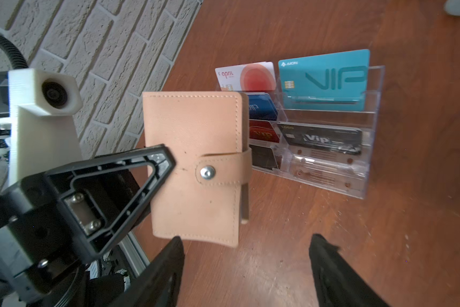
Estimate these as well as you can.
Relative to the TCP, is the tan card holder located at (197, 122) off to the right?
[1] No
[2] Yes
[1]
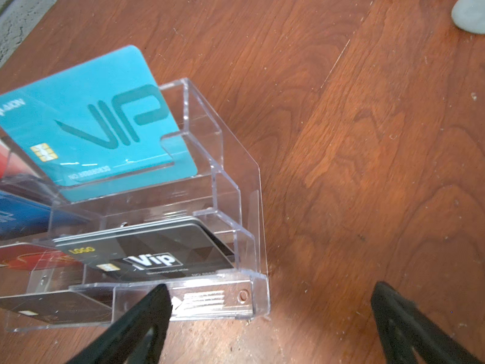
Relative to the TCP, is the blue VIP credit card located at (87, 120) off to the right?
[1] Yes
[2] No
[2]
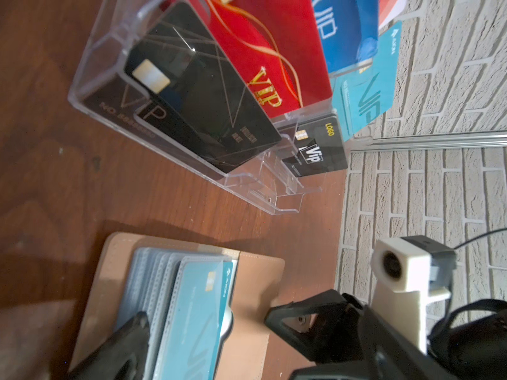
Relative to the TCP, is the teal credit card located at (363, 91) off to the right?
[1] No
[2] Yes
[2]
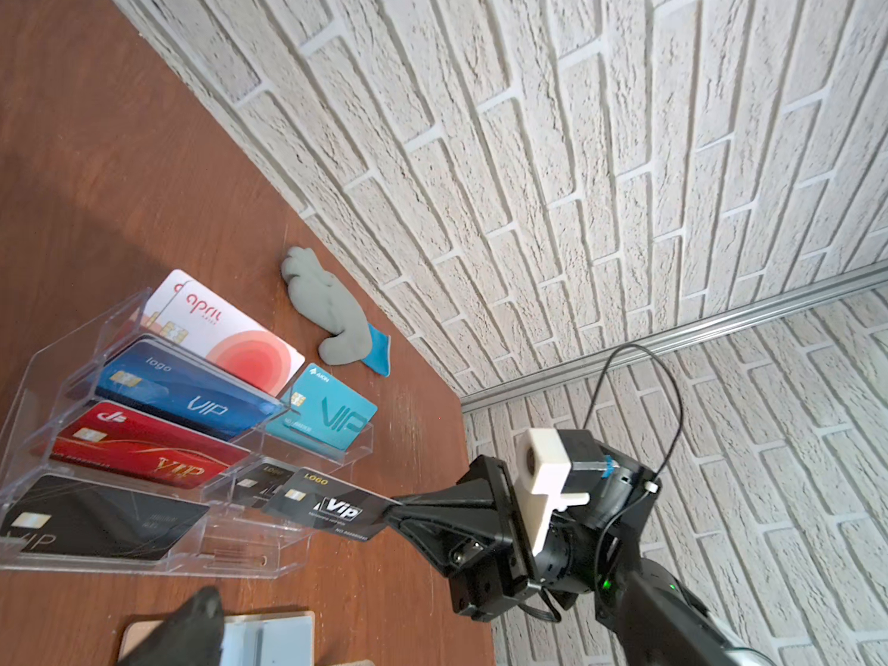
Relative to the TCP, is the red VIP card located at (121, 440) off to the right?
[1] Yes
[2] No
[2]
